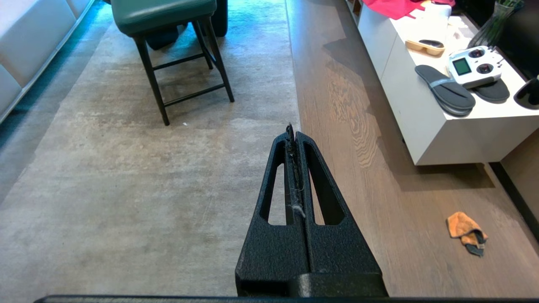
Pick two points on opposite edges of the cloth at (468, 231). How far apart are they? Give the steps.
Physical span ≈ 9.6 cm
Opposite edges: (461, 241), (476, 223)
Span in pixels = √((476 − 461)² + (241 − 223)²) = 23 px
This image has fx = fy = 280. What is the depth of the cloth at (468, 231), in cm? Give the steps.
Depth = focal length × physical span ÷ span in pixels = 280 × 9.6 ÷ 23 = 116.9 cm
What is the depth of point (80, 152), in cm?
145.0
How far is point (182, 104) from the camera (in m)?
1.637
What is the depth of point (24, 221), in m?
1.226
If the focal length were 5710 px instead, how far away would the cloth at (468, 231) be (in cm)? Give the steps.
Depth = focal length × physical span ÷ span in pixels = 5710 × 9.6 ÷ 23 = 2383.3 cm
